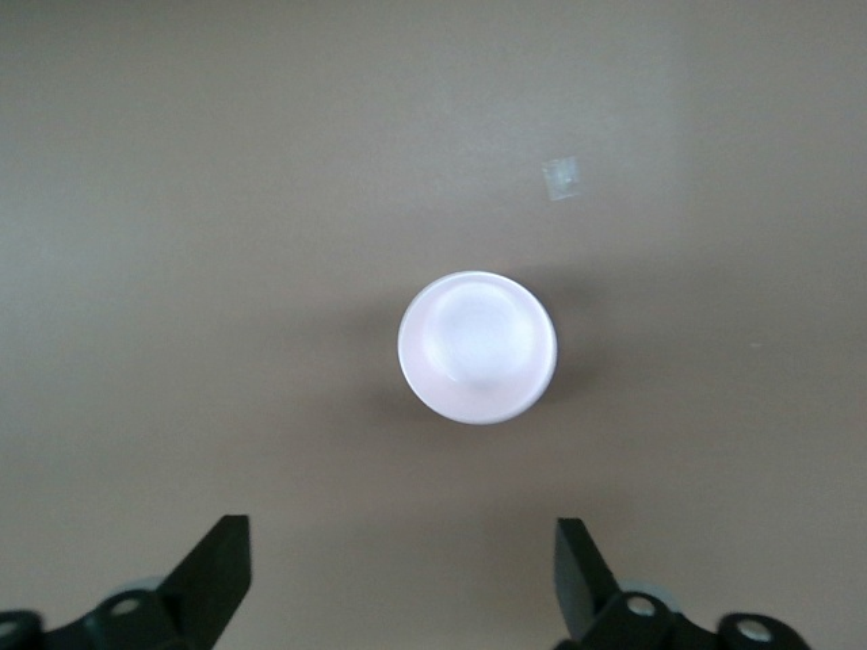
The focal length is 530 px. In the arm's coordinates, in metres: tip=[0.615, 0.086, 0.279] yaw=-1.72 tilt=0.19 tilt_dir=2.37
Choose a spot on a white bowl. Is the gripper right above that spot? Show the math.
White bowl: pixel (477, 339)
Where the gripper would land: (462, 323)
Offset right in the picture: about 0.012 m
Offset up in the picture: about -0.013 m
Picture right, in the arm's axes = (cos(yaw), sin(yaw)) = (cos(-1.72), sin(-1.72)) = (-0.149, -0.989)
Picture up, in the arm's axes = (-sin(yaw), cos(yaw)) = (0.989, -0.149)
Move = offset right * picture right + offset up * picture up = 0.012 * (-0.149, -0.989) + (-0.013) * (0.989, -0.149) = (-0.015, -0.010) m
Target = tip + move = (0.615, 0.086) + (-0.015, -0.010) = (0.600, 0.076) m
Distance to move = sqrt((-0.015)^2 + (-0.010)^2) = 0.018 m
Lined up (within 0.02 m)? 0.018 < 0.02, so yes
